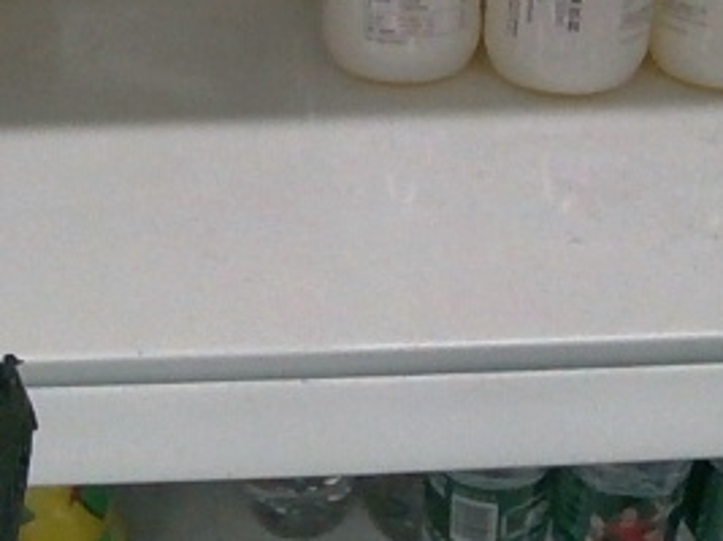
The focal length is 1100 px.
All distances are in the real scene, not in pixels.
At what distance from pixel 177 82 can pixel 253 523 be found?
0.297m

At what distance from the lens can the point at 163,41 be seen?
1.556 feet

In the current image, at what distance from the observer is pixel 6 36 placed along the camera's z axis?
0.481 meters

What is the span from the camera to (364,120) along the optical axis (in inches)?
16.05

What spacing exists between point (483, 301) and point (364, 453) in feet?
0.179

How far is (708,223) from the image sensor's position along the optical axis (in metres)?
0.347

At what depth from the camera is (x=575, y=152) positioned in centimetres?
38.5

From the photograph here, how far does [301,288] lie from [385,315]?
2.7cm

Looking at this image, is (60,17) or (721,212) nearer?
(721,212)

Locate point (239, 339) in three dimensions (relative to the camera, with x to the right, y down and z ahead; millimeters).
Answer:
(-33, 19, 299)

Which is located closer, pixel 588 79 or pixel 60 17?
pixel 588 79

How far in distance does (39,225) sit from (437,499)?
0.846 ft

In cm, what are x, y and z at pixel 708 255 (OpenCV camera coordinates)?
(10.6, -0.5, 33.3)

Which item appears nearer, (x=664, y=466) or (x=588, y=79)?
(x=588, y=79)

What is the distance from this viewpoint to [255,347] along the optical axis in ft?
0.975

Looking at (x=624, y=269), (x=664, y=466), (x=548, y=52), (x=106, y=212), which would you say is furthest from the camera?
(x=664, y=466)

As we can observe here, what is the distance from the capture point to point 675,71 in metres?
0.426

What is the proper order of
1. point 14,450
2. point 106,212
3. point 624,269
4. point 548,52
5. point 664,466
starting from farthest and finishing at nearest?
1. point 664,466
2. point 548,52
3. point 106,212
4. point 624,269
5. point 14,450

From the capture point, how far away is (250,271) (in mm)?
328

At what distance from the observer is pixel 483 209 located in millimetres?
355

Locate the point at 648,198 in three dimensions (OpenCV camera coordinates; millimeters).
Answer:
(96, -24, 360)

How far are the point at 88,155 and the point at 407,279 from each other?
0.137 meters
